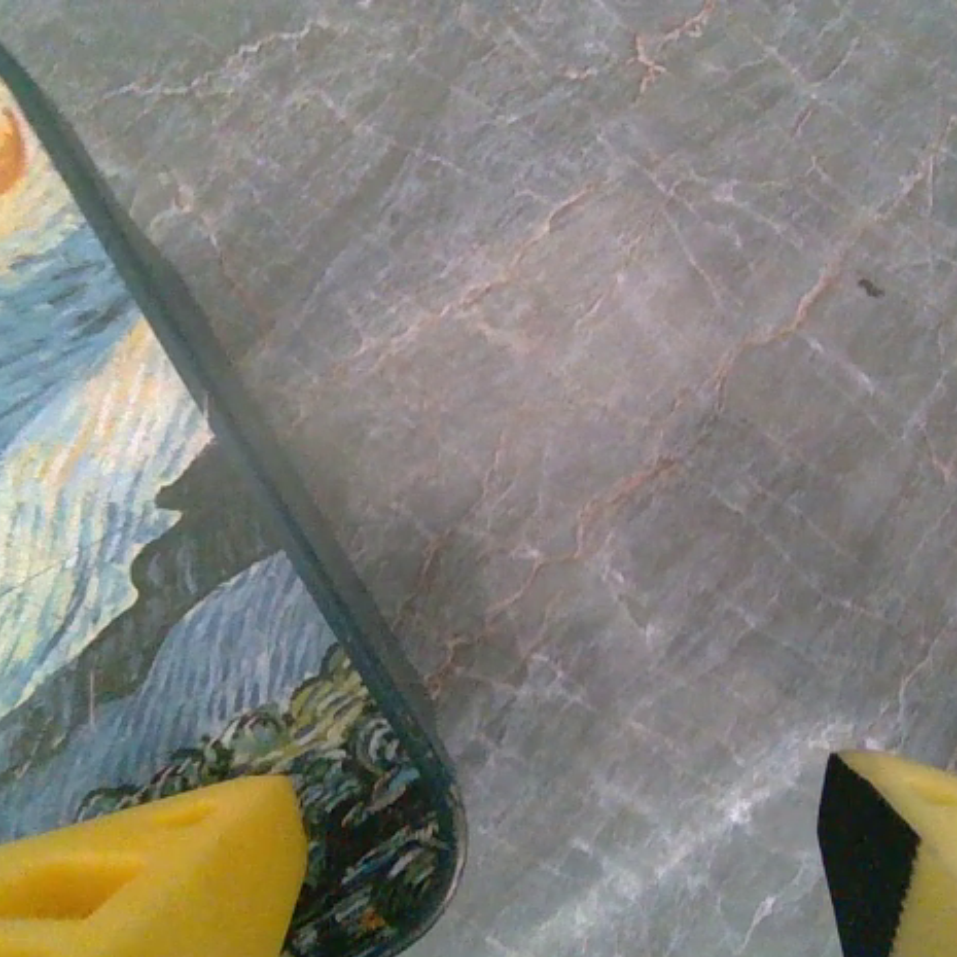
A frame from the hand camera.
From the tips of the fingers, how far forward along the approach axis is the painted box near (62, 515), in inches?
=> Around 0.5 inches
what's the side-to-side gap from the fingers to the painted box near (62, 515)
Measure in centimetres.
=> 5.8 centimetres to the left
